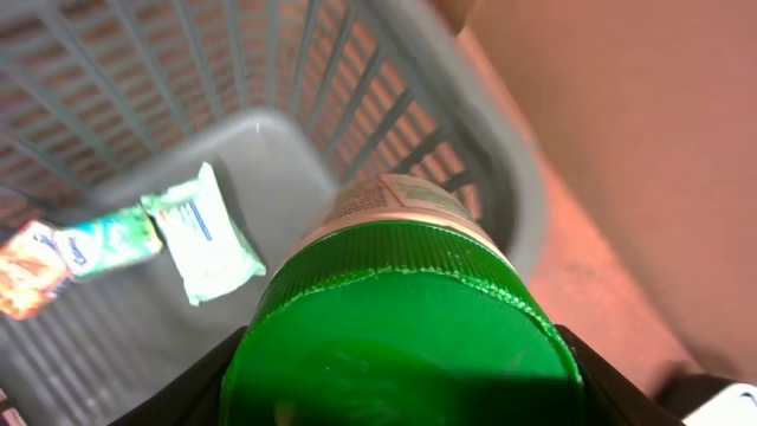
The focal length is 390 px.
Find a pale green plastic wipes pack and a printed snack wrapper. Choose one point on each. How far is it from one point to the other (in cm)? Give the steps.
Pale green plastic wipes pack: at (217, 259), depth: about 39.0 cm
Printed snack wrapper: at (36, 273), depth: about 34.3 cm
Difference in the image plane: about 14.5 cm
Depth difference = 39.0 - 34.3 = 4.7 cm
Straight-line distance = sqrt(difference in the image plane^2 + depth difference^2) = sqrt(14.5^2 + 4.7^2) = 15.2 cm
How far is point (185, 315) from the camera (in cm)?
39.3
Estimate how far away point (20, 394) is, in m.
0.339
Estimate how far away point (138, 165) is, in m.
0.395
